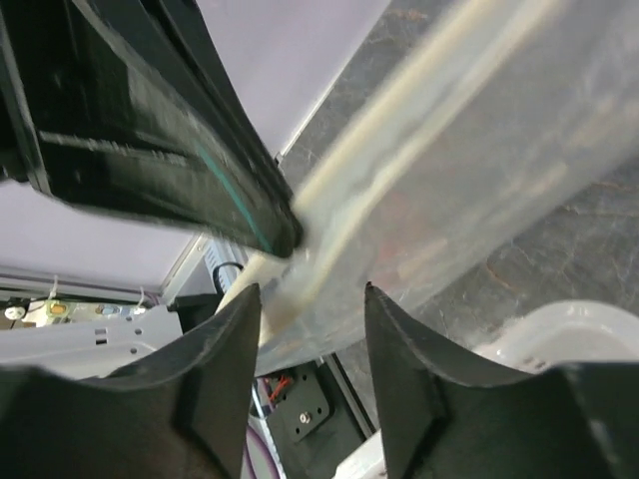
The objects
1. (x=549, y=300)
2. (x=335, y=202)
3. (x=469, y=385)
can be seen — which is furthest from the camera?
(x=549, y=300)

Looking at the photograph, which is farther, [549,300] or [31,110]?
[549,300]

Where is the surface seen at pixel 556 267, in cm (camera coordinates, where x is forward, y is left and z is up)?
(29.5, -18.2, -2.1)

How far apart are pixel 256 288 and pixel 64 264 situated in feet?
2.084

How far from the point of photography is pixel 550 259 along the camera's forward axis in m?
0.299

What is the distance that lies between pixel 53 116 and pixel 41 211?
54.7 centimetres

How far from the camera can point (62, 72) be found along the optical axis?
0.113 meters

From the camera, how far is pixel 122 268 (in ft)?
2.276

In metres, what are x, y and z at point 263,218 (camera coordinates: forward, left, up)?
(0.114, 0.016, 0.007)

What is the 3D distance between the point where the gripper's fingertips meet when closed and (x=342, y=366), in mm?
293

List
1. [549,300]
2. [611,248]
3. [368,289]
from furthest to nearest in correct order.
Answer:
[549,300]
[611,248]
[368,289]

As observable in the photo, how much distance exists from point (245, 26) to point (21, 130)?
45.7 cm

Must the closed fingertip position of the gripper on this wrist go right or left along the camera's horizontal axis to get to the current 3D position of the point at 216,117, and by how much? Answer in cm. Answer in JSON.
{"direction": "left", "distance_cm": 2.7}

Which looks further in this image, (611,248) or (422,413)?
(611,248)

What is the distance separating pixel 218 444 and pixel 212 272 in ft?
1.884

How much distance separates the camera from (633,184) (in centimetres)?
27.2

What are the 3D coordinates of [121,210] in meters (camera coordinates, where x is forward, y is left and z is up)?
(0.125, 0.063, 0.010)

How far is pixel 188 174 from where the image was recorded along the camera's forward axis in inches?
4.62

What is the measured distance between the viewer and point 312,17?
1.734ft

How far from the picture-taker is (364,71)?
19.30 inches

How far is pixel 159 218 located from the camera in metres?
0.125

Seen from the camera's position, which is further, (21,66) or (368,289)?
(368,289)

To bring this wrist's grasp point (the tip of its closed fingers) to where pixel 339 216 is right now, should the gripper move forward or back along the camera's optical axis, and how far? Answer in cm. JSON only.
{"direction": "back", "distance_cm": 3.1}

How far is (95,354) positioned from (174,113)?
0.281m

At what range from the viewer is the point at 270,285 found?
0.469 feet

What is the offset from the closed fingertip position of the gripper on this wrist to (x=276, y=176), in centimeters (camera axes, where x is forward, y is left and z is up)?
(-3.1, 1.1, 4.0)

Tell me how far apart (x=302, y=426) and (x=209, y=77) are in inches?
15.79
